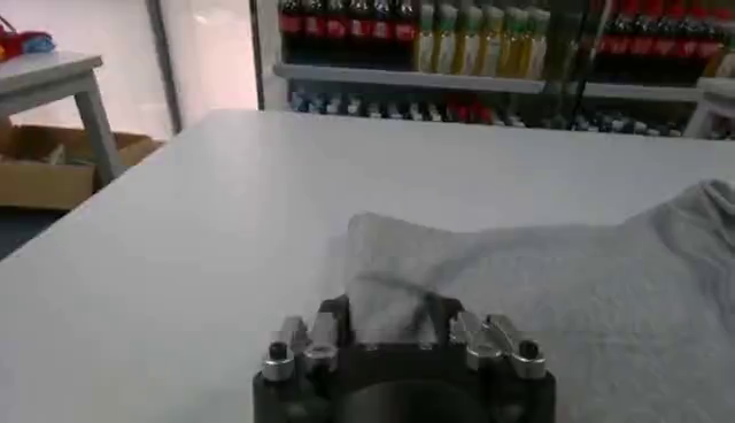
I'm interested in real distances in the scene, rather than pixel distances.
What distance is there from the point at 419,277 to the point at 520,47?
121.7 centimetres

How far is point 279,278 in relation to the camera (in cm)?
25.5

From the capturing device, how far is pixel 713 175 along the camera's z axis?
17.84 inches

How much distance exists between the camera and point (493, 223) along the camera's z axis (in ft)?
1.086

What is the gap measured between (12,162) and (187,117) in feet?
2.388

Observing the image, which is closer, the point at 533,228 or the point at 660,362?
the point at 660,362

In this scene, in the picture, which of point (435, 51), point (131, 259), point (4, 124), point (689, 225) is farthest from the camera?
point (4, 124)

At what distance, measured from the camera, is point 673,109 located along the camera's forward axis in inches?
55.70

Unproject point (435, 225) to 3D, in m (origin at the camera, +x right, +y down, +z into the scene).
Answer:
(0.057, 0.008, 0.322)

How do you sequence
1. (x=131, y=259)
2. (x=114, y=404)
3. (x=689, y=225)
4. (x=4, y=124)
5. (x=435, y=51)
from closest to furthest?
(x=114, y=404) < (x=131, y=259) < (x=689, y=225) < (x=435, y=51) < (x=4, y=124)

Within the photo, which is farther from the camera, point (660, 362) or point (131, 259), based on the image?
point (131, 259)

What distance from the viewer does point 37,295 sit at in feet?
0.752

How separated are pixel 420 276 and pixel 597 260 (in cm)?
14.4

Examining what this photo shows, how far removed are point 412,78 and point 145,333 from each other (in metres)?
1.167

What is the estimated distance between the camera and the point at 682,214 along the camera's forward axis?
12.38 inches

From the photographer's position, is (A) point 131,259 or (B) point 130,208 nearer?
(A) point 131,259

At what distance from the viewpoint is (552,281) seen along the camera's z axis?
0.842 ft

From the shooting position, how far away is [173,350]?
0.662ft

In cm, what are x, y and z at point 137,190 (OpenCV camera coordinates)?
(-21.4, -2.4, 34.8)

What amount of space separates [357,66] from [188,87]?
1093mm

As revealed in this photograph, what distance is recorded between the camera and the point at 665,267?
0.899 feet

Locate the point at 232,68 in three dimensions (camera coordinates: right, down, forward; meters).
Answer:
(-0.661, -0.718, 1.832)

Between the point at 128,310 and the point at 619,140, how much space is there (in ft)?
2.054
